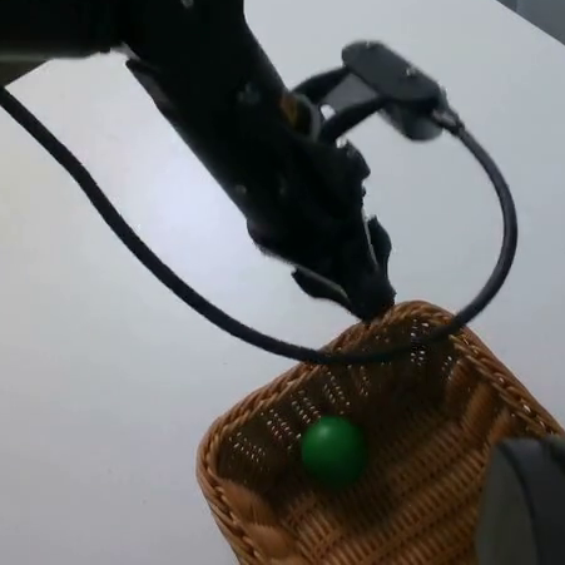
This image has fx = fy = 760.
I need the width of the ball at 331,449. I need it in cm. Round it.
about 4 cm
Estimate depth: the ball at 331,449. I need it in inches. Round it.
about 20 in
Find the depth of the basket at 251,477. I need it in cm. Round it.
about 50 cm
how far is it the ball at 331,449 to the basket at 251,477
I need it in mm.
about 56 mm
